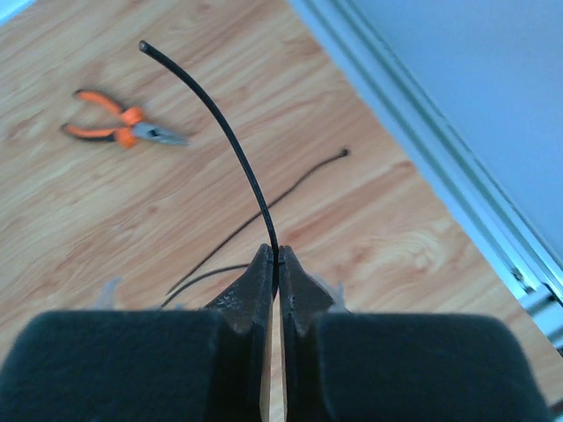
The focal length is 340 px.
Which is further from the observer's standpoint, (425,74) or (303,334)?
(425,74)

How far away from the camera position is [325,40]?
0.402 m

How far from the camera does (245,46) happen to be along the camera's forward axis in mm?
400

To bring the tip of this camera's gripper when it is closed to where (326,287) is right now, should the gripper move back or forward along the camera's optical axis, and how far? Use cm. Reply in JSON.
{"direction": "forward", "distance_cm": 19.9}

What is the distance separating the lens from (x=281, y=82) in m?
0.387

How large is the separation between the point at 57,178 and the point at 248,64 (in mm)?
264

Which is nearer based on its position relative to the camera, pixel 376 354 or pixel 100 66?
pixel 376 354

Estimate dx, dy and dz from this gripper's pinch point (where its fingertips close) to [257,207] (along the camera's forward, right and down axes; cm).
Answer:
(22.0, -1.7, -2.1)

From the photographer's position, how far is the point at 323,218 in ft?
1.176

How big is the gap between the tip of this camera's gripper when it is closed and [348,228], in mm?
219

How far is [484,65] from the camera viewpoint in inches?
14.41

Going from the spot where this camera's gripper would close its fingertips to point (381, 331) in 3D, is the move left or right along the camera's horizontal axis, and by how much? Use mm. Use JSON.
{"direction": "right", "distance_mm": 16}

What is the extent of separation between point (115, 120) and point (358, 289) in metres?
0.337

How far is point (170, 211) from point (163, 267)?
6.2 centimetres

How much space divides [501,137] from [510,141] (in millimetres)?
10

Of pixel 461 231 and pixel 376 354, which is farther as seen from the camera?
pixel 461 231

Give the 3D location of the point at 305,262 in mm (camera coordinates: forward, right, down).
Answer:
(354, 28, 55)

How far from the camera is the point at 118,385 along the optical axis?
30 millimetres

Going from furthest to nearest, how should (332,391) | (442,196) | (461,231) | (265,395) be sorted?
(442,196) > (461,231) > (265,395) > (332,391)

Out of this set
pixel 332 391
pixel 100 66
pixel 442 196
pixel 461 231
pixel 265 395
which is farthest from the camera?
pixel 100 66

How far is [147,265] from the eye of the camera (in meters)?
0.375

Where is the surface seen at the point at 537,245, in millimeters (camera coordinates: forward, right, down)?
(372, 285, 41)

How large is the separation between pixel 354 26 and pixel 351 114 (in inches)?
5.86

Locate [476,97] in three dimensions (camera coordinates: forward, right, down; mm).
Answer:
(386, 225, -127)

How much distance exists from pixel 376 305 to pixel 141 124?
318mm

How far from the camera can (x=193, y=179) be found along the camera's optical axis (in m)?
0.383

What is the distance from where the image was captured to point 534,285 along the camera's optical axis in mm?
341
